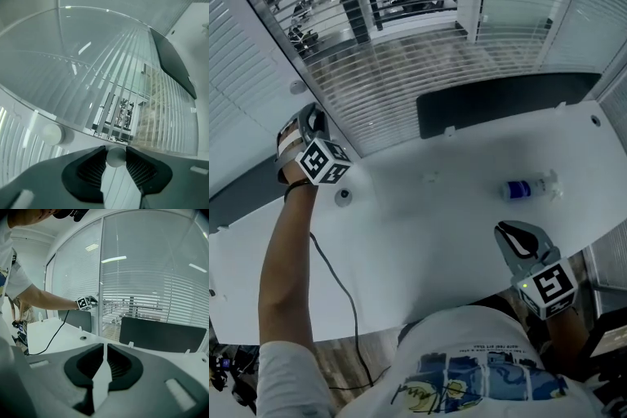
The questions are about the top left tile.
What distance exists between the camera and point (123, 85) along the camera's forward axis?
17.1 centimetres

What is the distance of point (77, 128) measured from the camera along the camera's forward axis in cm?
11.8

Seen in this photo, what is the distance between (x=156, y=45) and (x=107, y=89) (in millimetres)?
360

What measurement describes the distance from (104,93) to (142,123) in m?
0.099

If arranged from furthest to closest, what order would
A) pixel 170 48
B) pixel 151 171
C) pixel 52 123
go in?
pixel 170 48
pixel 52 123
pixel 151 171

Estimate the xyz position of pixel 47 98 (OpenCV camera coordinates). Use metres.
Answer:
(-0.110, -0.013, 0.133)

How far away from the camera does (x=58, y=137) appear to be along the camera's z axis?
0.085 metres

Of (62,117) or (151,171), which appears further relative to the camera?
(62,117)

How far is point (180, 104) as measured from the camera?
7.12 inches

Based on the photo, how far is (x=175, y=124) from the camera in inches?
5.81

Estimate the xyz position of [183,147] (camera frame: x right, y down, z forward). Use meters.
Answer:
(0.219, 0.121, 0.123)

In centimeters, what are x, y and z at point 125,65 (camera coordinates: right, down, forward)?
(5.9, -11.5, 20.3)

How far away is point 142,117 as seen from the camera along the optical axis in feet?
0.476

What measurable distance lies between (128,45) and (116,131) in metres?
0.329

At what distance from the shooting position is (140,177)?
5.4 cm

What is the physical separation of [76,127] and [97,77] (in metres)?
0.113

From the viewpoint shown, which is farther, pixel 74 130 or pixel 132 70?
pixel 132 70

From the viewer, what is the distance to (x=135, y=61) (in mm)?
221

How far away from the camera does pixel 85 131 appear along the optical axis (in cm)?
11.8

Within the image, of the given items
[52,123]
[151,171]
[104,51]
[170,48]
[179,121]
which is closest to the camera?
[151,171]

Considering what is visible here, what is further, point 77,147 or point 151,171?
point 77,147

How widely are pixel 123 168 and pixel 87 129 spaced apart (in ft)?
0.298

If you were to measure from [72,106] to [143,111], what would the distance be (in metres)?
0.145
